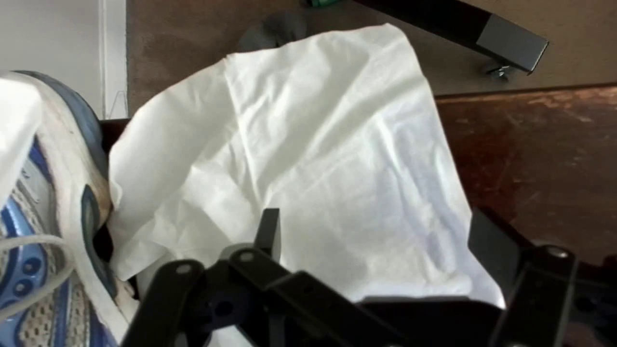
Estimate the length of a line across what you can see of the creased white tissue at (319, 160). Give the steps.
Physical size ≈ 19.2 cm
Opposite edges: (111, 151), (455, 166)
Apparent size = √((455 - 111)² + (166 - 151)²) = 344 px
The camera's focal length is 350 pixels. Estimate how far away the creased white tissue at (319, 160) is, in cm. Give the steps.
Depth = focal length · physical size / apparent size = 350 · 19.2 / 344 = 19.5 cm
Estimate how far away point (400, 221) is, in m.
0.176
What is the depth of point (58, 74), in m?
0.931
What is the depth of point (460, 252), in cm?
17.1
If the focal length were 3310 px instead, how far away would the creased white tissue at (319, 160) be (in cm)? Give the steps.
Depth = focal length · physical size / apparent size = 3310 · 19.2 / 344 = 184.7 cm
